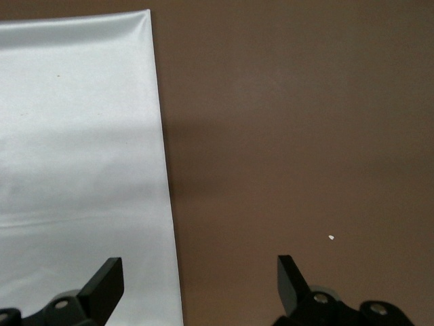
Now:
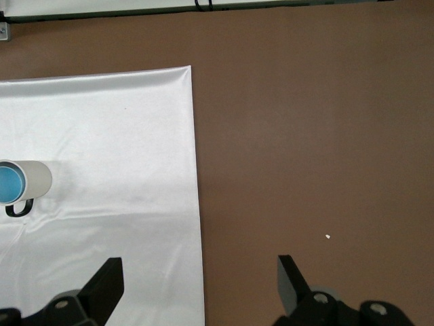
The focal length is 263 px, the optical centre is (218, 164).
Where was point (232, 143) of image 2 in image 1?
[213, 123]
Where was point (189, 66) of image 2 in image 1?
[147, 10]
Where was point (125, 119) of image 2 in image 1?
[59, 91]
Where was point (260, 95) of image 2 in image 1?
[251, 55]
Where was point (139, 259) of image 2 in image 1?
hidden
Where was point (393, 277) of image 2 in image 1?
[403, 278]
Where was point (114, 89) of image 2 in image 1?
[38, 47]
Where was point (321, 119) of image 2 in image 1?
[332, 89]
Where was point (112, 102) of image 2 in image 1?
[38, 65]
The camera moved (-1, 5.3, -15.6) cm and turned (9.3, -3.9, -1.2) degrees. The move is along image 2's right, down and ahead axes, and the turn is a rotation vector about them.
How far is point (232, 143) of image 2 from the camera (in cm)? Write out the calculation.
Match in image 1: (213, 123)
Lens distortion: small
Corrected for the turn = (213, 123) rotated by (-9.3, 3.9, 1.2) degrees = (231, 166)
Shift in y = 166 - 143 = 23 px
Pixels from centre = 166 - 164 = 2 px
Depth = (focal length * move down - pixels from centre * move ahead) / shift = (263 * 5.3 - 2 * (-15.6)) / 23 = (1393.9 - (-31.2)) / 23 = 1425.1 / 23 = 62.0 cm
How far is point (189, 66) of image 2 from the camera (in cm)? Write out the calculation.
Match in image 1: (147, 10)
Lens distortion: small
Corrected for the turn = (147, 10) rotated by (-9.3, 3.9, 1.2) degrees = (173, 63)
Shift in x = 173 - 189 = -16 px
Pixels from centre = 173 - 218 = -45 px
Depth = (focal length * move right - pixels from centre * move ahead) / shift = (263 * (-1) - (-45) * (-15.6)) / (-16) = (-263 - 702) / (-16) = -965 / (-16) = 60.3 cm
